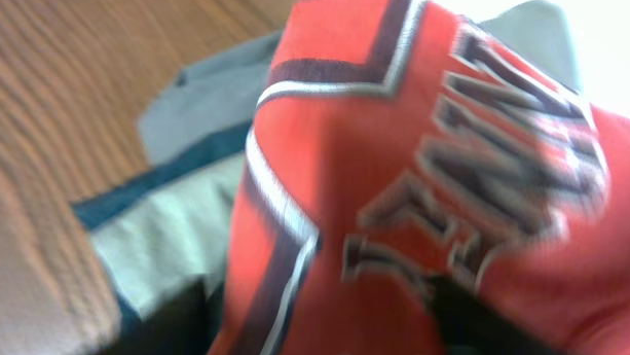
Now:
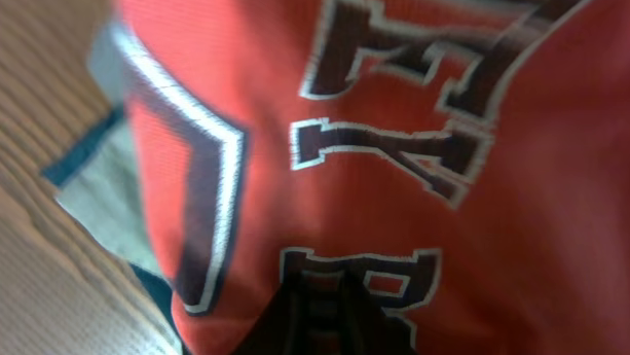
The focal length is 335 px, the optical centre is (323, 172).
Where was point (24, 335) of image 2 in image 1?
out of view
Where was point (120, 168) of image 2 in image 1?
[154, 225]
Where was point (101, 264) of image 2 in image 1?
[88, 299]
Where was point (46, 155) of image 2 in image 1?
[72, 187]
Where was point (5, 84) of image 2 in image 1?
[58, 118]
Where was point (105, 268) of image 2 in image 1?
[91, 303]
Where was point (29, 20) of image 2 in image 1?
[97, 71]
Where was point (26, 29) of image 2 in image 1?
[92, 77]
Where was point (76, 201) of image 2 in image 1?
[109, 245]
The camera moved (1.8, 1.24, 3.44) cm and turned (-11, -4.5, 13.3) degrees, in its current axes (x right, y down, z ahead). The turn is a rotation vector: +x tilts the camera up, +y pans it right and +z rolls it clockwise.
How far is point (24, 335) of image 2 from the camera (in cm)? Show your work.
Match in image 1: out of view, so can't triangulate
Depth ≈ 17.9 cm
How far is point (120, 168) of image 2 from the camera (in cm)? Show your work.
Match in image 1: (154, 225)
Lens distortion: small
With the camera's turn undone = (154, 225) rotated by (11, 4.5, -13.3) degrees = (197, 192)
Parallax in x = 197 - 120 = 77 px
Pixels from centre = 197 - 323 = -126 px
Depth = (focal length · move right - pixels from centre · move ahead) / parallax = (335 · 1.8 - (-126) · 3.44) / 77 = (603 - (-433.44)) / 77 = 1036.44 / 77 = 13.5 cm
